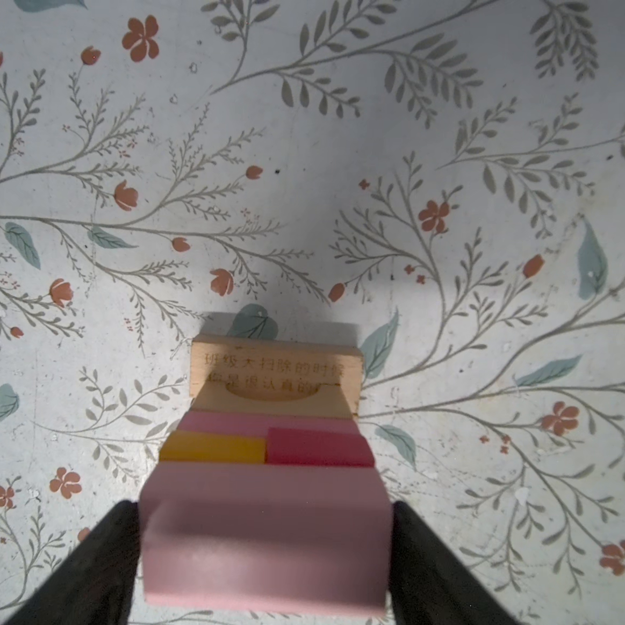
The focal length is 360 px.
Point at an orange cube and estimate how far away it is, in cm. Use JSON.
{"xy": [212, 447], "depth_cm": 10.4}
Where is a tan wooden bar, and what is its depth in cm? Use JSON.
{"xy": [273, 363], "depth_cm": 15.7}
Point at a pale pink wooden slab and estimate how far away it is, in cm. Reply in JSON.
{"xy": [265, 536], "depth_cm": 8.3}
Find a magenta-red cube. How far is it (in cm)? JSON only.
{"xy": [317, 446], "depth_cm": 10.3}
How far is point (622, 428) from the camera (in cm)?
16.6
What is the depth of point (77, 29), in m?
0.153
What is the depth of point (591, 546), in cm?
17.6
